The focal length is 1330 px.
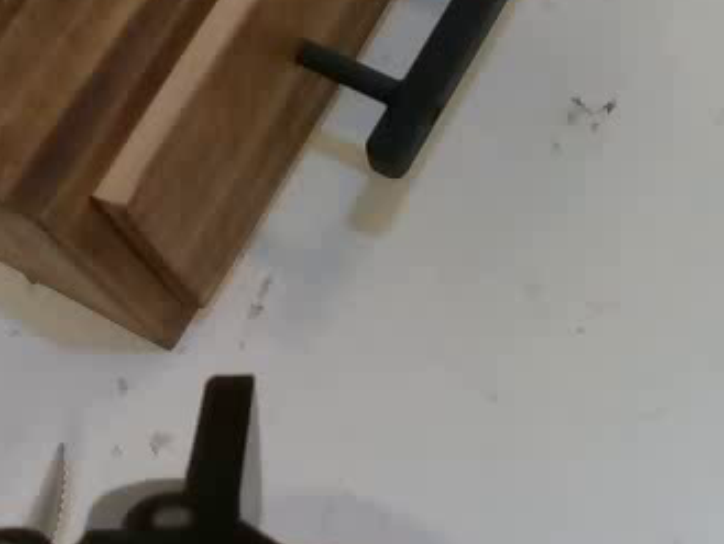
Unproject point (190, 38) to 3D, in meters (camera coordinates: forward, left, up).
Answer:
(0.420, 0.055, 0.075)

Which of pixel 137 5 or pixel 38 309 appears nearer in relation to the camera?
pixel 137 5

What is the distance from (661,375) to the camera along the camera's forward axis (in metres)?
0.486

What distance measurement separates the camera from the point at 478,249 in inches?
20.22

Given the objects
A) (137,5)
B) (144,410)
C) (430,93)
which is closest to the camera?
(137,5)

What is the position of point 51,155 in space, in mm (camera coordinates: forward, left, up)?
(402, 95, 36)

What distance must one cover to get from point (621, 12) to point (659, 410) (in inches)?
6.46

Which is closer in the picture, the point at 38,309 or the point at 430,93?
the point at 430,93

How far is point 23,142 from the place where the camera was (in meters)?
0.403

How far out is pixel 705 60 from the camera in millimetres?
526

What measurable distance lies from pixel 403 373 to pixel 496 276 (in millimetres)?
51

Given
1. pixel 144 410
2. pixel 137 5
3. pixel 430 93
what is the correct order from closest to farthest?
pixel 137 5, pixel 430 93, pixel 144 410

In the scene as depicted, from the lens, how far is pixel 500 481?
18.98 inches

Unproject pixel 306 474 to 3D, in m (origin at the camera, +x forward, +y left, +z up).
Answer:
(0.494, 0.020, -0.074)

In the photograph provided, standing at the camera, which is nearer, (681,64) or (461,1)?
(461,1)

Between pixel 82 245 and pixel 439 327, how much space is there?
14.9 cm

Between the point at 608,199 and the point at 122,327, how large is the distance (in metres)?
0.195

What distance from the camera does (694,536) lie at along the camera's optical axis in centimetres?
46.6

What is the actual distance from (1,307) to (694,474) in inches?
10.75

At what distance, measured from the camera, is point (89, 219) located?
41.4 centimetres

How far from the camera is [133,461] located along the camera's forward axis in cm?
50.6

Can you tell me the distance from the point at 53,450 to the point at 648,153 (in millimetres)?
255

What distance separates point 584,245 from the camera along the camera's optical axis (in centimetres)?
50.8
